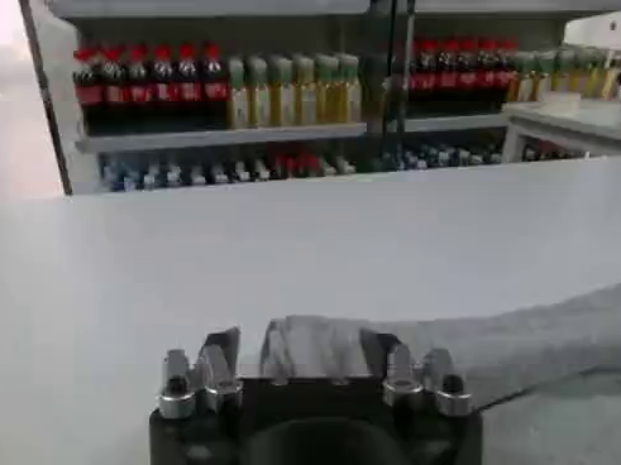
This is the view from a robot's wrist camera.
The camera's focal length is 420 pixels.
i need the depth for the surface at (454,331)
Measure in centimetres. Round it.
That's 28 centimetres.
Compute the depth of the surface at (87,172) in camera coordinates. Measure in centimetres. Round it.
It's about 125 centimetres away.
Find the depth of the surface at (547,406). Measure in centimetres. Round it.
Looks like 22 centimetres.
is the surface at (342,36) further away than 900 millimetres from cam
Yes
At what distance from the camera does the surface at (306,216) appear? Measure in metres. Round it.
It's about 0.47 metres away.
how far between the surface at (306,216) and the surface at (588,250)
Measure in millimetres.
About 275 millimetres.
